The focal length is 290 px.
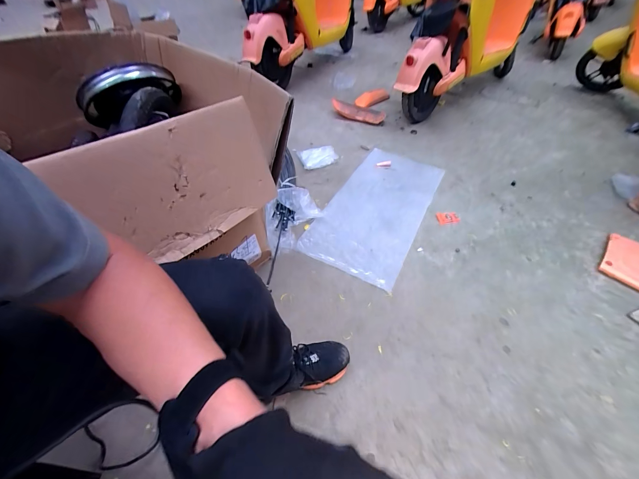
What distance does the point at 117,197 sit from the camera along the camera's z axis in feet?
1.651

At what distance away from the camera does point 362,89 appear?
2.138 m

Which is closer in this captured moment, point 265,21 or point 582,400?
point 582,400

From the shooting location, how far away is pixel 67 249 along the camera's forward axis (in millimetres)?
226

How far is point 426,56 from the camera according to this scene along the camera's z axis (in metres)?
1.442

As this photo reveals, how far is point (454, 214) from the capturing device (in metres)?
1.156

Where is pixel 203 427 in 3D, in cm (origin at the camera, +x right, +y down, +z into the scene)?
(-7.4, 12.1, 18.9)

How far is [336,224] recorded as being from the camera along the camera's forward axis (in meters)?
1.078

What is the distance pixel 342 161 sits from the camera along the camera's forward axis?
1.372 metres

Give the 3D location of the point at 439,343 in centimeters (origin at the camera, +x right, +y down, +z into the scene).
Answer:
(32.8, 28.4, 80.3)

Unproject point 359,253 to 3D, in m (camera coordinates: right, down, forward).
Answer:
(0.135, 0.048, 1.000)

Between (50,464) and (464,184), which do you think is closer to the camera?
(50,464)

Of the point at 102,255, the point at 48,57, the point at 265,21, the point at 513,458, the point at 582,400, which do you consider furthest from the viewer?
the point at 265,21

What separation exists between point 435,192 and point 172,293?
1.228m

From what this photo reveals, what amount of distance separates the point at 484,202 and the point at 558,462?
0.922 meters

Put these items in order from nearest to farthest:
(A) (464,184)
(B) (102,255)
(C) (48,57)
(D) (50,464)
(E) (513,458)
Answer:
1. (B) (102,255)
2. (D) (50,464)
3. (E) (513,458)
4. (C) (48,57)
5. (A) (464,184)

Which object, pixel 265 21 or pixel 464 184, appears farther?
pixel 265 21

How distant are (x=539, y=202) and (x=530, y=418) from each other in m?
0.923

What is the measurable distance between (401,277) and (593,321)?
567 mm

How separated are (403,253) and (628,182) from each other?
3.862ft

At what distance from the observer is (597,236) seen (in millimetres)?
1091

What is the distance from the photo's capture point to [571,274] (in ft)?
3.285

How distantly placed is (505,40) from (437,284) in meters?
1.925
